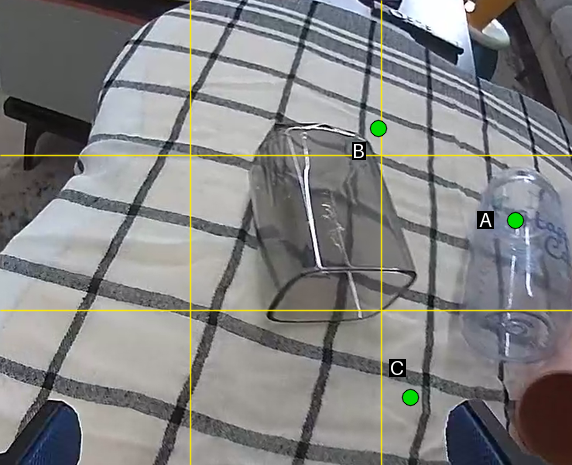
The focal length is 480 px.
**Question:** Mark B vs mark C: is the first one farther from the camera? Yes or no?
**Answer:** yes

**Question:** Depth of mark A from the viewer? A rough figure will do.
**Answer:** In this image, the depth of mark A is roughly 0.27 meters.

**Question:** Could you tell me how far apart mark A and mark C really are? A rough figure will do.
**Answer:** A straight line from mark A to mark C would be 0.12 meters long.

